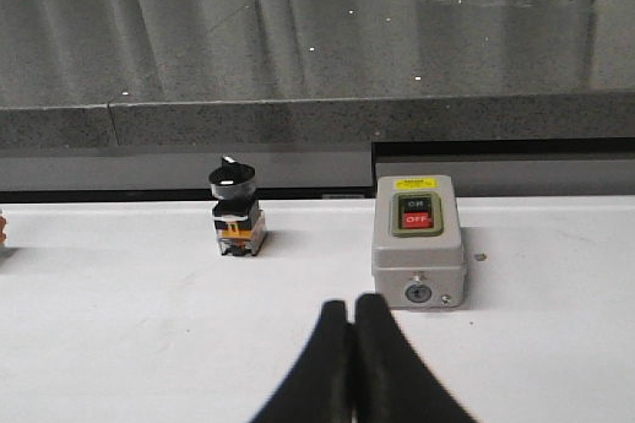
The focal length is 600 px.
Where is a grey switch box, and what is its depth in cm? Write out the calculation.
Pixel: (418, 260)
Endpoints: (373, 242), (461, 242)
Apparent size = 461 - 373 = 88 px
Actual size: about 5.5 cm
Depth = focal length * actual size / apparent size = 600 * 5.5 / 88 = 37.5 cm
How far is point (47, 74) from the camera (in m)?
0.613
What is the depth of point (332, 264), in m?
0.452
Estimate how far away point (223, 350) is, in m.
0.376
